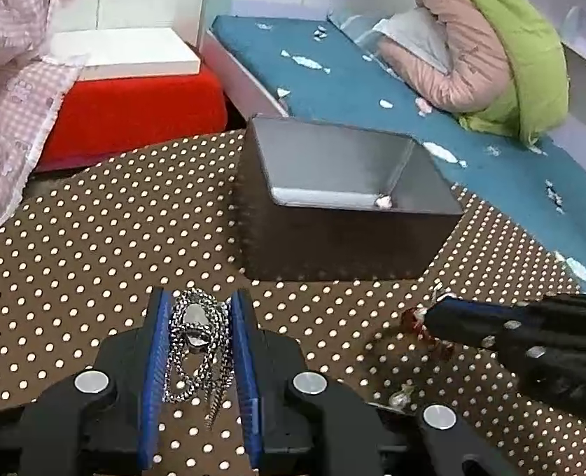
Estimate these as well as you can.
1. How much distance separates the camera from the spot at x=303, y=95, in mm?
1116 millimeters
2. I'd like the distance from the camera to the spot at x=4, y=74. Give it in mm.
852 millimeters
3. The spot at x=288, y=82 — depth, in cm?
114.7 centimeters
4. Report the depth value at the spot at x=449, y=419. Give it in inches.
3.0 inches
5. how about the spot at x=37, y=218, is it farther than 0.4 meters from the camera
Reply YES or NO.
NO
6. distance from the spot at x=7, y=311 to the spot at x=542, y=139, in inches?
70.4 inches
